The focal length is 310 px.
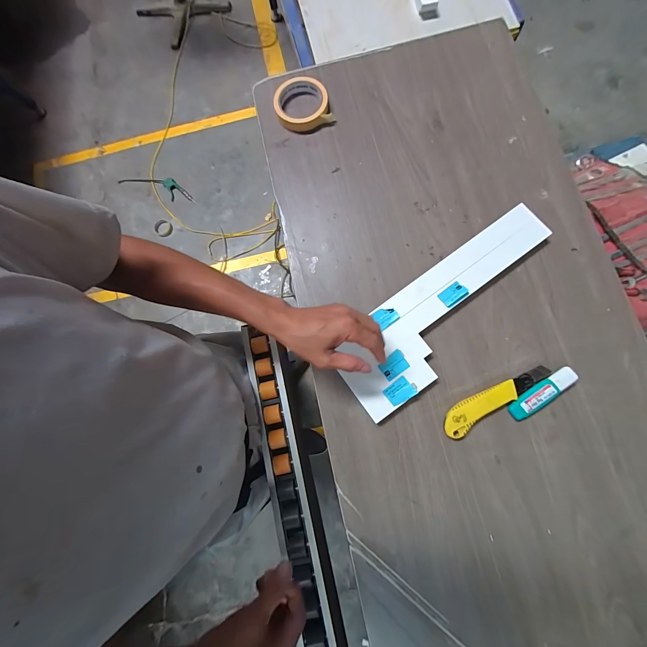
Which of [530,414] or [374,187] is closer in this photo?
[530,414]

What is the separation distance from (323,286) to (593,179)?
0.76 m

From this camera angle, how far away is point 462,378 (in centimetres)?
46.3

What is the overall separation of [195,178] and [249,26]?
106.3 cm

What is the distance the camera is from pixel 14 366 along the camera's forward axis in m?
0.18

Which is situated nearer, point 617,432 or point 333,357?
point 333,357

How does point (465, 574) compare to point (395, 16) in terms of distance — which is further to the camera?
point (395, 16)

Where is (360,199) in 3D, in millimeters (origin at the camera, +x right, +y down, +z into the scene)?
(64, -215, 532)

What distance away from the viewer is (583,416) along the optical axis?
43.7cm

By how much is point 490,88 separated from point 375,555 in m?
0.80

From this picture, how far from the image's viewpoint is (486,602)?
40.6 cm

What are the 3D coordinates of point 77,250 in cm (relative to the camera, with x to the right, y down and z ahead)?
(-22.6, -6.7, 28.1)

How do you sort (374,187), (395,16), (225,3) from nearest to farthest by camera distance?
(374,187), (395,16), (225,3)

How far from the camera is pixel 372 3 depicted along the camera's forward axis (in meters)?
1.06

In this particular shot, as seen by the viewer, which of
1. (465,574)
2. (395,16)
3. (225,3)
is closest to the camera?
(465,574)

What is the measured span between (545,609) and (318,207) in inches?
26.08

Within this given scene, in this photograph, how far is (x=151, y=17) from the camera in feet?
6.03

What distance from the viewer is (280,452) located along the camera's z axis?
18.68 inches

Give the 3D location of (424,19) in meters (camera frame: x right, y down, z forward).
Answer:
(0.324, -0.971, 0.975)

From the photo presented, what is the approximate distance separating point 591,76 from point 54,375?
2438 mm

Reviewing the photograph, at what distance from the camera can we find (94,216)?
290mm

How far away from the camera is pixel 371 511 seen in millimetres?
437

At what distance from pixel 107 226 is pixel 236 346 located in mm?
292
